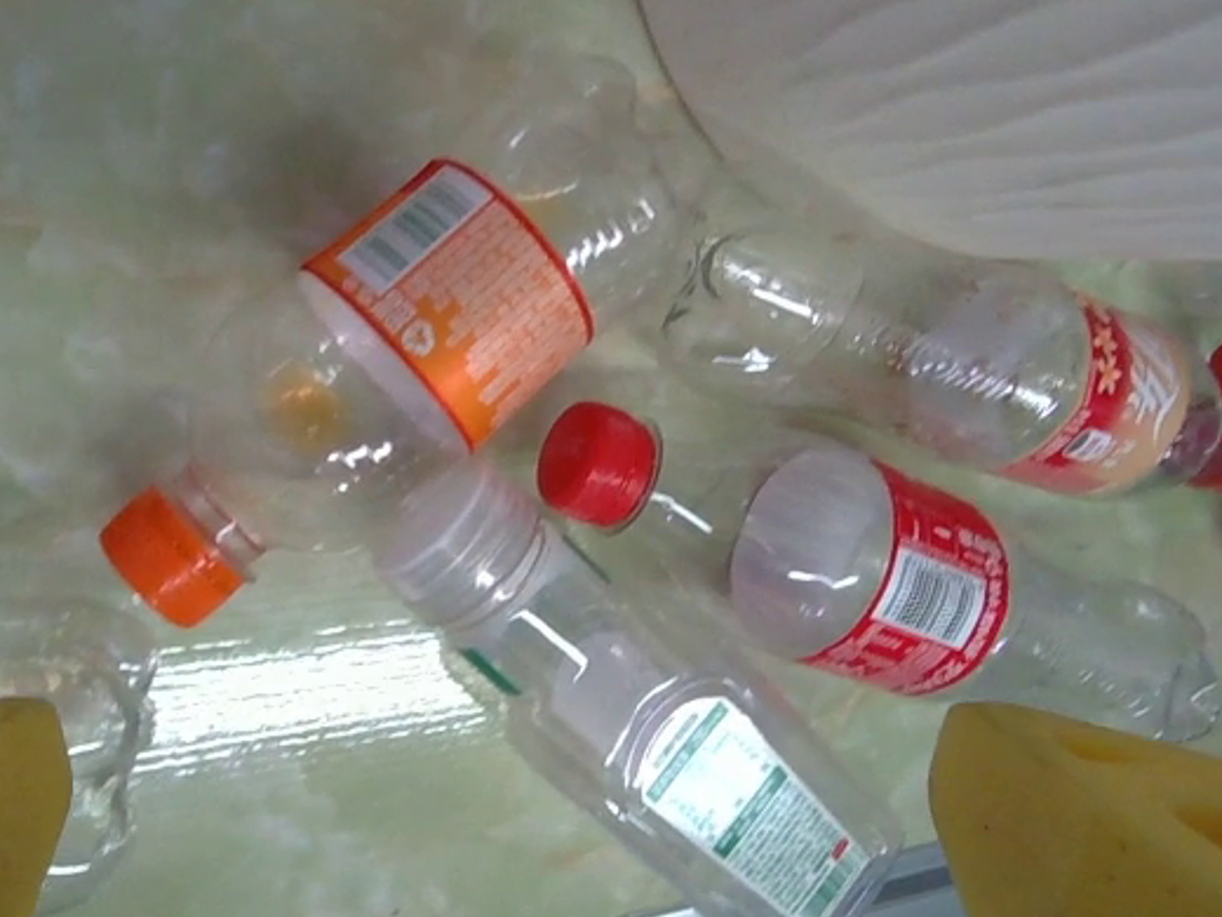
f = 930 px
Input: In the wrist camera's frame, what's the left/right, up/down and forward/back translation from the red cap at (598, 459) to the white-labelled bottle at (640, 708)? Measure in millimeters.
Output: 11mm right, then 62mm down, then 2mm forward
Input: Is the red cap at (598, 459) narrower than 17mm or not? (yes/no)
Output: no
